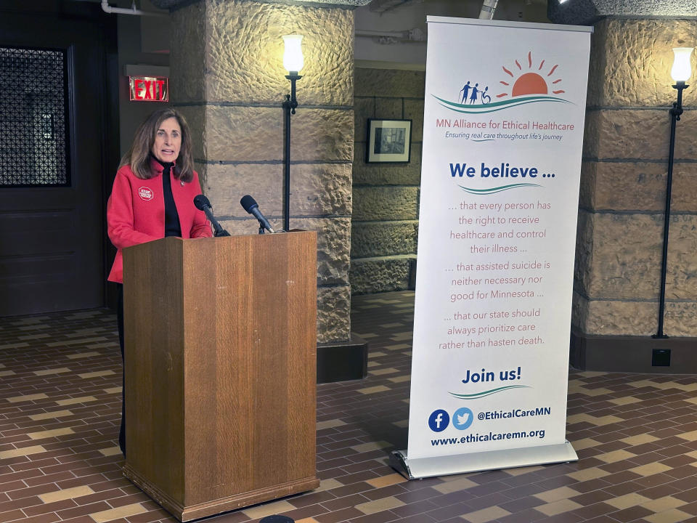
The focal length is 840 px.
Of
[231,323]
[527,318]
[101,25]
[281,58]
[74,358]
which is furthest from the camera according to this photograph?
[101,25]

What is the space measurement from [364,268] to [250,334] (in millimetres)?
4869

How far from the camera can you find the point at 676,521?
11.0 feet

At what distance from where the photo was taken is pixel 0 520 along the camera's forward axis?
3.24 metres

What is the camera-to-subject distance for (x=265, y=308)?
3.23 m

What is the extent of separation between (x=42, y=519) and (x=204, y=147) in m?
2.19

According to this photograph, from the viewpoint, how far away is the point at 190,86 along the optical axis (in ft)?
15.8

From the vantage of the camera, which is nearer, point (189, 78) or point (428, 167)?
point (428, 167)

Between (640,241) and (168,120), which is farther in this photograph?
(640,241)

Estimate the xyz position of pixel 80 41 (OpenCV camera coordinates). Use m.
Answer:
(-2.17, -1.78, 6.79)

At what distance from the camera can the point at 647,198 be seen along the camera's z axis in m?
5.40

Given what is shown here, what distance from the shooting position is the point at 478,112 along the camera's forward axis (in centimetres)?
355

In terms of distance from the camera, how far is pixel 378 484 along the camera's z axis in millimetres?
3676

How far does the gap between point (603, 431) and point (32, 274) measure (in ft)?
15.5

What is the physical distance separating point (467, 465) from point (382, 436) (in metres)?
0.61

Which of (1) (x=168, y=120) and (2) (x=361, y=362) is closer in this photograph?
(1) (x=168, y=120)

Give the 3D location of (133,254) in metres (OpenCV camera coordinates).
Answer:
(-0.85, -0.03, 3.33)

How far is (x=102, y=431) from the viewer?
4.28 meters

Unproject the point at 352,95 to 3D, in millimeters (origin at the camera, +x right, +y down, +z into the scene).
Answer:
(24, -983, 4969)

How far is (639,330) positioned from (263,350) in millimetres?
3213

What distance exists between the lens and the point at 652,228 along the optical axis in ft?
17.8

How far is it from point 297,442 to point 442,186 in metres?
1.22

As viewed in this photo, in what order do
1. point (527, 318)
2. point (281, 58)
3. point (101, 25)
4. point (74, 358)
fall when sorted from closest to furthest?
point (527, 318), point (281, 58), point (74, 358), point (101, 25)
